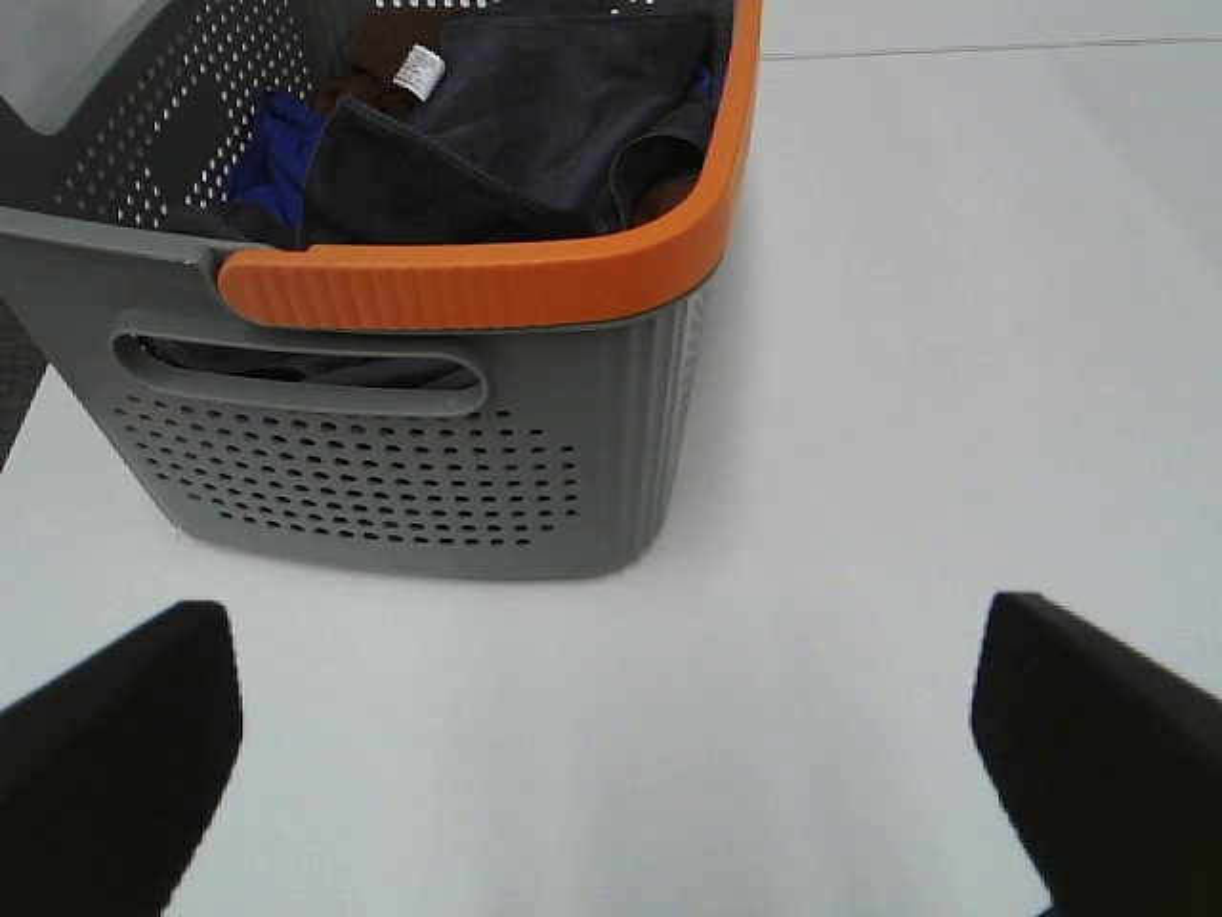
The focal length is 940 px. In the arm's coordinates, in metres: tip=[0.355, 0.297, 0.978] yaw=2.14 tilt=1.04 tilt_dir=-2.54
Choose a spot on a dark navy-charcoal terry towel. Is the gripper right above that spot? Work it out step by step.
Dark navy-charcoal terry towel: pixel (545, 125)
Where the gripper would land: below the picture
Error right in the picture ≈ -0.038 m
Error up in the picture ≈ 0.397 m
Picture right, in the arm's axes = (cos(yaw), sin(yaw)) = (cos(2.14), sin(2.14)) = (-0.539, 0.842)
Picture up, in the arm's axes = (-sin(yaw), cos(yaw)) = (-0.842, -0.539)
Move = error right × picture right + error up × picture up = -0.038 × (-0.539, 0.842) + 0.397 × (-0.842, -0.539) = (-0.314, -0.246) m
Goal = tip + move = (0.355, 0.297) + (-0.314, -0.246) = (0.041, 0.051) m
Distance to move = √((-0.314)² + (-0.246)²) = 0.399 m
Lined up (within 0.02 m)? 0.399 ≥ 0.02, so no
